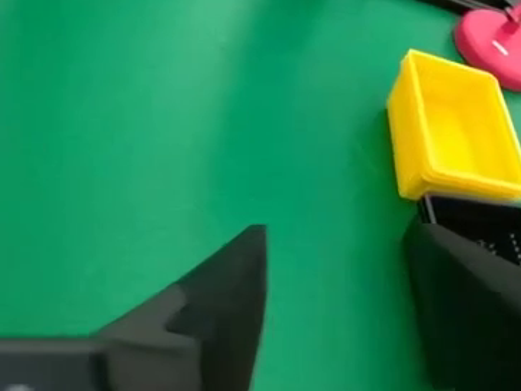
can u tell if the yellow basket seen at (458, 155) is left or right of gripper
Right, no doubt.
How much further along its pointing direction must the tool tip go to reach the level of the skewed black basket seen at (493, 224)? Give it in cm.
28.2 cm forward.
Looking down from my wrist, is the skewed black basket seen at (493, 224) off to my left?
no
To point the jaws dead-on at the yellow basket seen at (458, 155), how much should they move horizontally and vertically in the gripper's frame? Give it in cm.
Go 15.9 cm right and 11.1 cm down.
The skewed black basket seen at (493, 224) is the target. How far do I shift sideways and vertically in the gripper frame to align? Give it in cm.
Move 16.7 cm right and 14.7 cm down.
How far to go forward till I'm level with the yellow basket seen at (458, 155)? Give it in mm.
Around 367 mm to go.
